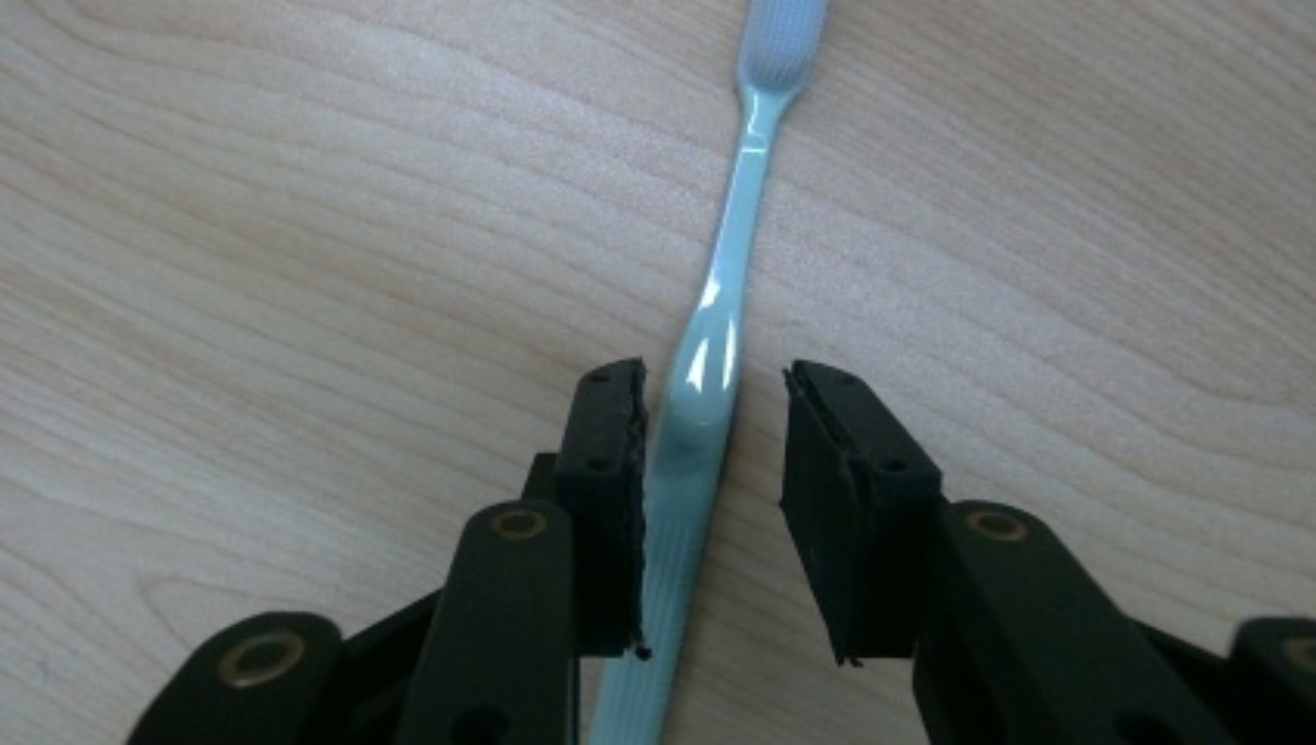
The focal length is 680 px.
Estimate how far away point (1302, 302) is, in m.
0.119
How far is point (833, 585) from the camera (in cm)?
8.0
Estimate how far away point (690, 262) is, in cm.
12.2
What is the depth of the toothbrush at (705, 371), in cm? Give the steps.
True size: about 1.1 cm
Edge pixels: (676, 365), (736, 378)
Apparent size = sqrt((736 - 676)^2 + (378 - 365)^2) = 61 px
Distance from the camera = focal length * true size / apparent size = 680 * 1.1 / 61 = 12.3 cm
